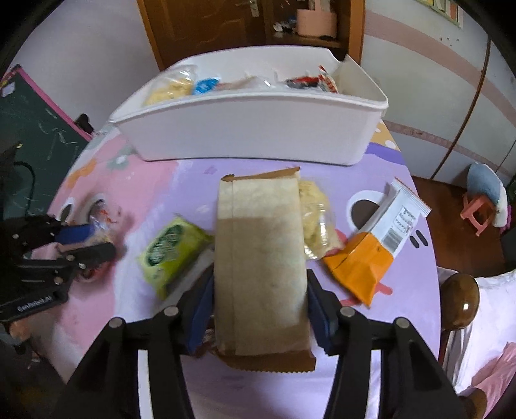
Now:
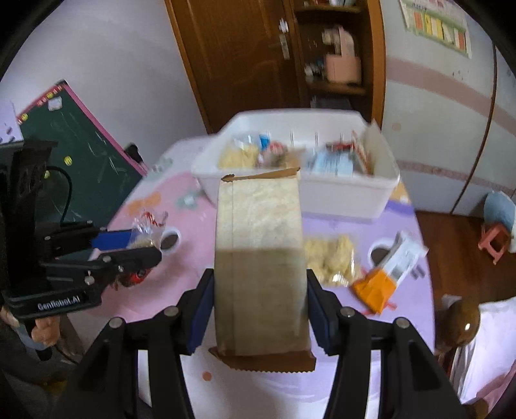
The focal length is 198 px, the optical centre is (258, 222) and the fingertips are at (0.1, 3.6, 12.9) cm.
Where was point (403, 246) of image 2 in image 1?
[398, 201]
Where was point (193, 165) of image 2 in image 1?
[117, 112]
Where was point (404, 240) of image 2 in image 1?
[398, 193]
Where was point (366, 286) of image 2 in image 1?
[347, 259]
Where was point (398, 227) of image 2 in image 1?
[386, 176]
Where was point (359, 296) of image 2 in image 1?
[335, 274]
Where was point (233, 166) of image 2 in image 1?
[159, 100]
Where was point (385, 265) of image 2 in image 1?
[375, 227]
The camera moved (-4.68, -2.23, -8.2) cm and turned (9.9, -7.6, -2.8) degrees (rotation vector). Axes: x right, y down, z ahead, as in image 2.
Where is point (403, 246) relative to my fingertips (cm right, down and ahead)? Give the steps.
Match in image 1: (398, 201)
Lens distortion: too large to triangulate
Depth by eye ~ 21.4 cm
Right of the camera ~ 19.7 cm
Down from the camera ~ 3.3 cm
Offset = (right, down, depth) - fingertips = (19.7, 3.3, 21.4) - (0.1, 3.6, 12.9) = (19.6, -0.3, 8.5) cm
Would closing now pinch that exact spot? no
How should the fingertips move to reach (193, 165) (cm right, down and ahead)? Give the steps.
Match in image 1: (117, 112)
Lens distortion: too large to triangulate
Depth by eye ~ 30.5 cm
Right of the camera ~ -10.8 cm
Down from the camera ~ -9.4 cm
Offset = (right, down, depth) - fingertips = (-10.8, -9.4, 30.5) - (0.1, 3.6, 12.9) = (-10.9, -13.0, 17.6) cm
Would closing now pinch that exact spot? no
